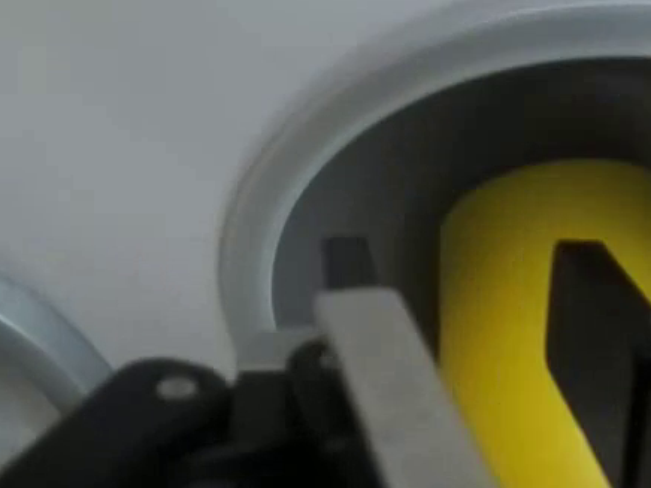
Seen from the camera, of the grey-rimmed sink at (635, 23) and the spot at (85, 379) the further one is the spot at (85, 379).
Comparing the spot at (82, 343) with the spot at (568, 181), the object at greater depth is the spot at (82, 343).
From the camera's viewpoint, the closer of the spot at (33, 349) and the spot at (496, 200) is the spot at (496, 200).
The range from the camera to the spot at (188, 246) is 23.7 cm.
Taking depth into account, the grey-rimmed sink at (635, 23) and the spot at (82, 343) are 15.1 cm apart.
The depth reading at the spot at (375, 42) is 19.1 cm.
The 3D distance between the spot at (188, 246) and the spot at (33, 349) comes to 4.9 cm.
